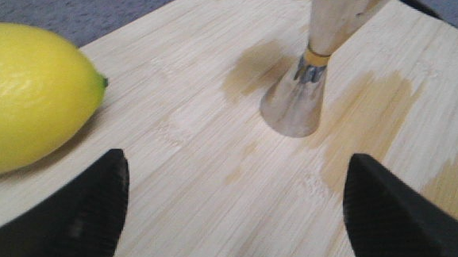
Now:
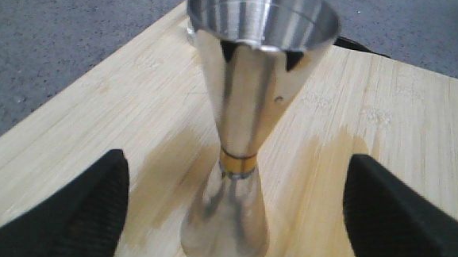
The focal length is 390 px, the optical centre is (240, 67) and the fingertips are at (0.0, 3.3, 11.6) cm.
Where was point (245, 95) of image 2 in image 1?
[335, 7]
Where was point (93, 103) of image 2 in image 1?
[210, 7]
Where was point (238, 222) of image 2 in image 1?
[304, 102]
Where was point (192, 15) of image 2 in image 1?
out of view
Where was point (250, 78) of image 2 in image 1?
out of view
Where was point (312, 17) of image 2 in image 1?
out of view
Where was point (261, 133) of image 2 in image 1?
[339, 39]
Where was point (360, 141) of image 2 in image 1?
[407, 84]
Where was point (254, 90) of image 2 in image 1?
[342, 5]
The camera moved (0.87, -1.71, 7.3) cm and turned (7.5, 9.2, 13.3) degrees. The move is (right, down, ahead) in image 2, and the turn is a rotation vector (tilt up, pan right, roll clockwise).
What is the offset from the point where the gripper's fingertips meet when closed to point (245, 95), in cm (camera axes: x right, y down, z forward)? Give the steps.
In image 1: (335, 7)
Lens distortion: small
Without the rotation = (335, 7) rotated by (-7.5, -9.2, -13.3) degrees = (260, 47)
Parallax in y = 47 - 95 = -48 px
Pixels from centre = 47 - 67 = -20 px
Depth = (focal length · move down - pixels from centre · move ahead) / parallax = (390 · (-1.71) - (-20) · 7.3) / (-48) = (-666.9 - (-146)) / (-48) = -520.9 / (-48) = 10.9 cm
Right of the camera = (x - centre x) · depth / focal length = (245 - 240) · 10.9 / 390 = 0.1 cm
Down from the camera = (y - centre y) · depth / focal length = (95 - 67) · 10.9 / 390 = 0.8 cm
Offset = (right, down, depth) - fingertips = (0.1, 0.8, 10.9) - (0.0, 3.3, 11.6) = (0.1, -2.5, -0.7) cm
Between the fingers? no
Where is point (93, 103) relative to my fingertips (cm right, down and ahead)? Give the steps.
In image 1: (210, 7)
Lens distortion: small
Without the rotation = (210, 7) rotated by (-7.5, -9.2, -13.3) degrees = (139, 73)
Parallax in x = 139 - 93 = 46 px
Pixels from centre = 139 - 240 = -101 px
Depth = (focal length · move right - pixels from centre · move ahead) / parallax = (390 · 0.87 - (-101) · 7.3) / 46 = (339.3 - (-737.3)) / 46 = 1076.6 / 46 = 23.4 cm
Right of the camera = (x - centre x) · depth / focal length = (93 - 240) · 23.4 / 390 = -8.8 cm
Down from the camera = (y - centre y) · depth / focal length = (103 - 67) · 23.4 / 390 = 2.2 cm
Offset = (right, down, depth) - fingertips = (-8.8, 2.2, 23.4) - (0.0, 3.3, 11.6) = (-8.8, -1.1, 11.8) cm
Between the fingers? no
